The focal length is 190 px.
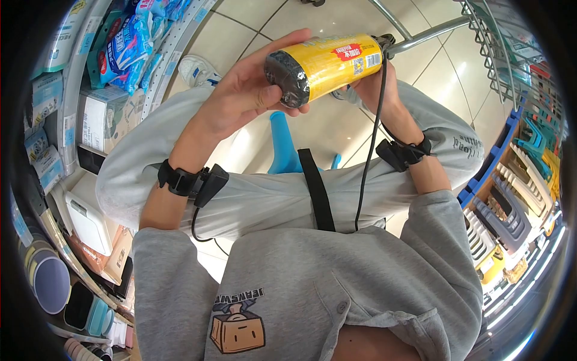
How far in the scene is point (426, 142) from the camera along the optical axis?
0.241 metres

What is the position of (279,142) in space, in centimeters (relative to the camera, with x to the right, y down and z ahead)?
(-4.0, -12.4, 56.1)

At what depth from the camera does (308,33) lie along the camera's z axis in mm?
131

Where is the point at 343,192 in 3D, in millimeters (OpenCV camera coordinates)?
(99, 20, 356)

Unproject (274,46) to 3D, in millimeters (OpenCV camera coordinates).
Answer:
(-18, -132, 143)

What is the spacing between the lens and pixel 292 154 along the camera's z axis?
51.5 centimetres

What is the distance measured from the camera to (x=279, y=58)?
0.428ft

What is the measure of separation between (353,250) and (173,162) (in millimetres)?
262

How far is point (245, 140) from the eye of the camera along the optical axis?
0.698 m

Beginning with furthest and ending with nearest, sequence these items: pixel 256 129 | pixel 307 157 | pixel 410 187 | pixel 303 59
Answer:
pixel 256 129 > pixel 307 157 > pixel 410 187 > pixel 303 59

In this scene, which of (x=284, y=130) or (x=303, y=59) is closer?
(x=303, y=59)

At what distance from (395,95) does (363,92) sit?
55mm

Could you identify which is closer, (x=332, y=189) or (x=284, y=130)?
(x=332, y=189)

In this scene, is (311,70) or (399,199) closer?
(311,70)

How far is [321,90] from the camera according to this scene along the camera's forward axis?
0.496ft

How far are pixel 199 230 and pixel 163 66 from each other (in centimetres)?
47.4

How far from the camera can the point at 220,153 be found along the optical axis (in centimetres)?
70.5

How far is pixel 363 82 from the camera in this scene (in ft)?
0.802

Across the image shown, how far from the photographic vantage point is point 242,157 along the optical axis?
0.730 m

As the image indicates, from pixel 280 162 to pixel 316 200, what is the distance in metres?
0.191

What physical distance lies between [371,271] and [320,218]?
16.5cm

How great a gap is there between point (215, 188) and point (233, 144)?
1.579 ft

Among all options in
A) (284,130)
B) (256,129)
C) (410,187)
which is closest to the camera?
(410,187)
